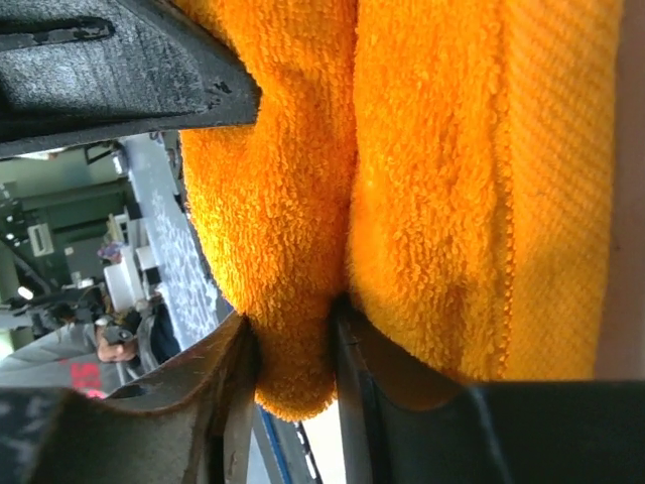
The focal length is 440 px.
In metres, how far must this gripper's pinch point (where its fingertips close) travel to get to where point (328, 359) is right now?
0.028

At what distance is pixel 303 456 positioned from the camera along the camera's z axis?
0.886 ft

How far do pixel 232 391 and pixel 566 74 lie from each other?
7.5 centimetres

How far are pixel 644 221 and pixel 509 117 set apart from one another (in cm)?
2.6

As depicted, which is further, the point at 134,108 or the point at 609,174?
the point at 134,108

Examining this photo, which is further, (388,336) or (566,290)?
(388,336)

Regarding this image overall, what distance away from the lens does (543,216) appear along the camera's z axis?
0.246 ft

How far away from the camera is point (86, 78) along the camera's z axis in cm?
9.9

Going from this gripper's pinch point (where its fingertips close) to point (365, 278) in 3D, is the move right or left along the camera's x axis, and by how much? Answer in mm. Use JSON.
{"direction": "right", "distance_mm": 18}

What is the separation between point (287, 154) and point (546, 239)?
5.6 centimetres

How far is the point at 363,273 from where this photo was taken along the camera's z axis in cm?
10.7

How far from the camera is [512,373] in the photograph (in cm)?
8.8

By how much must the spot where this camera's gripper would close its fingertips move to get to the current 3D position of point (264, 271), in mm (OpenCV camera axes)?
(-7, -14, -38)

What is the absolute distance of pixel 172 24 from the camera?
0.090 m

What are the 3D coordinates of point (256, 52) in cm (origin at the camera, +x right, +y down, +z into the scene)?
(-1.4, -4.1, 9.4)

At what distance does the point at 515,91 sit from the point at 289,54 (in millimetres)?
47

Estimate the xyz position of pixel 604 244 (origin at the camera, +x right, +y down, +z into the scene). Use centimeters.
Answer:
(4.6, 0.0, 7.2)

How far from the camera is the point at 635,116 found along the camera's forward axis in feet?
0.207

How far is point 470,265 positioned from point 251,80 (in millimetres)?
62

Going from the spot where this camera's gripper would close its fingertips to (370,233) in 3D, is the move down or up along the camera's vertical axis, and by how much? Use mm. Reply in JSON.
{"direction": "up", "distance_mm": 23}

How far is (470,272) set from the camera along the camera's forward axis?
0.087 meters

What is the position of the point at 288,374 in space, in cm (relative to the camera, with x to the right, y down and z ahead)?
(-1.0, 3.7, 12.2)

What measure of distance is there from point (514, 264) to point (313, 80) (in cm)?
5.6

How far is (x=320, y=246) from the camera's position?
0.109 m
